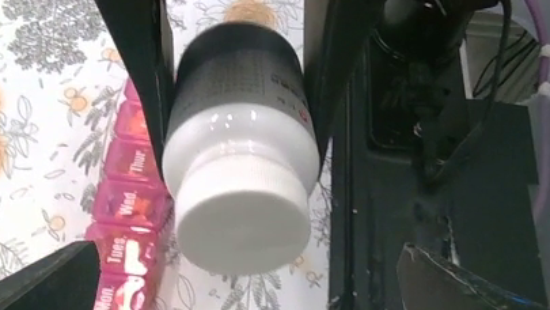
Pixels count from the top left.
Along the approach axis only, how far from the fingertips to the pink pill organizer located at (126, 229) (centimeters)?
9.4 cm.
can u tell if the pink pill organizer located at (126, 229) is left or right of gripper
Left.
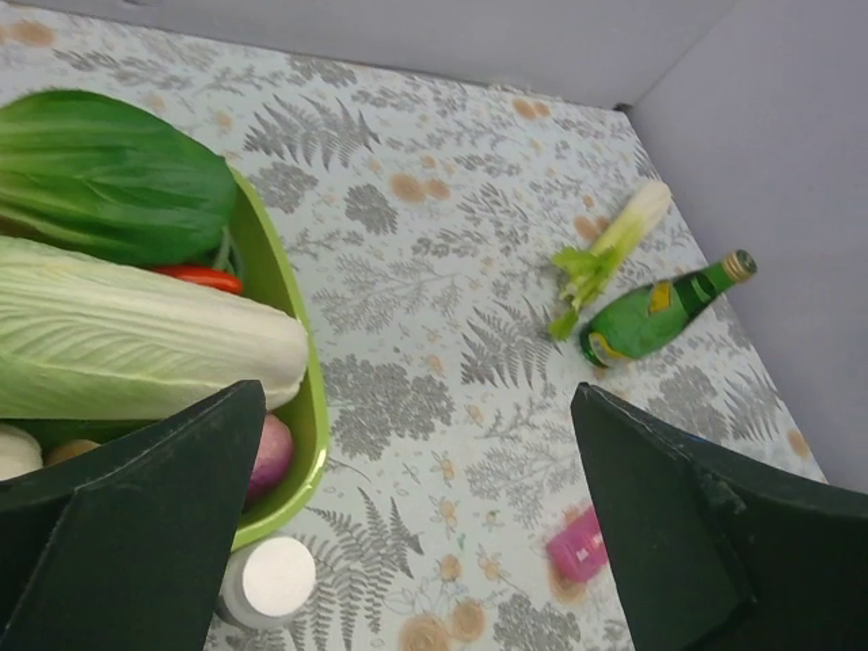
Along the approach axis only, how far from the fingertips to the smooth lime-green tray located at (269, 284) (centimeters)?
18.4 cm.
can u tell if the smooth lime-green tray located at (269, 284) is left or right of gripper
Left.
